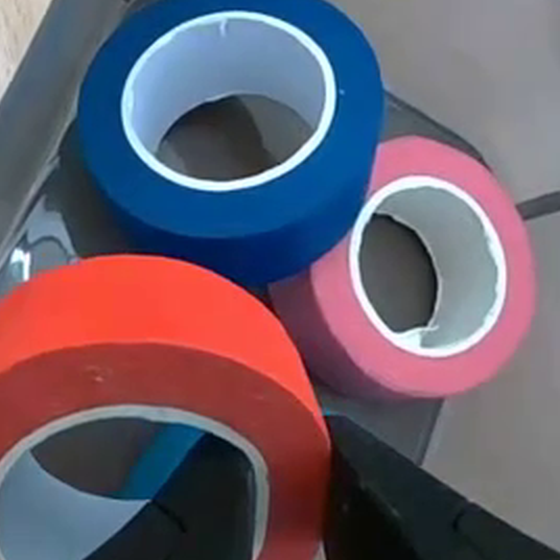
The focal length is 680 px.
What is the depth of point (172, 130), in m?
0.16
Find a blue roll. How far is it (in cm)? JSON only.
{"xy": [235, 38], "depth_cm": 14.1}
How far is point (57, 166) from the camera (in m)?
0.16
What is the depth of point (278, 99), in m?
0.15
